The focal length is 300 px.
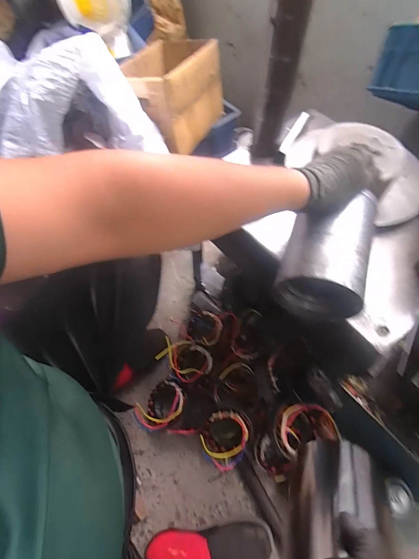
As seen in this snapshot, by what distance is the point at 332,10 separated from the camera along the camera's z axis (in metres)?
0.90

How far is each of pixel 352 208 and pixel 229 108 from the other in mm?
738

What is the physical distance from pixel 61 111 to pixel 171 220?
1.497ft

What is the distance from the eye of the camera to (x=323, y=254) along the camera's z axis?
373 mm

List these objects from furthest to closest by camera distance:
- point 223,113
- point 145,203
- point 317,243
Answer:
point 223,113 > point 317,243 > point 145,203

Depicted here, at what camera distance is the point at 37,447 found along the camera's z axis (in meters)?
0.28

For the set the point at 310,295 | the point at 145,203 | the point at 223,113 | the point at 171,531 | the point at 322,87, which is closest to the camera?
the point at 145,203

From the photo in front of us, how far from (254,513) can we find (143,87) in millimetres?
1010

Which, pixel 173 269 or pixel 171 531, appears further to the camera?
pixel 173 269

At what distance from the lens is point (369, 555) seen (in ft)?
0.84

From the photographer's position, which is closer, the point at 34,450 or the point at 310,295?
the point at 34,450

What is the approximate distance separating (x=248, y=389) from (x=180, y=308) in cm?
32.3

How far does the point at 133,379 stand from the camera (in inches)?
32.61

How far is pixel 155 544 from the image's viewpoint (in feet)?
2.00

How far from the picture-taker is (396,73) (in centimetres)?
63.6

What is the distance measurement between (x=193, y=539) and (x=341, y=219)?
0.68 meters

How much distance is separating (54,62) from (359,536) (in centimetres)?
78.7

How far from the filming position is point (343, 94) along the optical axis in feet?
3.50

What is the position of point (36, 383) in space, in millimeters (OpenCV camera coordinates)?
(-170, 102, 295)

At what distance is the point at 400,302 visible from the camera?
48.0 cm

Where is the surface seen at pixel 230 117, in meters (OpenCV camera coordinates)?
(0.066, -0.511, 0.947)

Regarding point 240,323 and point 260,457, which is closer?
point 260,457

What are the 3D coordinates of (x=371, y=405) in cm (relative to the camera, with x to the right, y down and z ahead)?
(30.4, 23.7, 56.6)
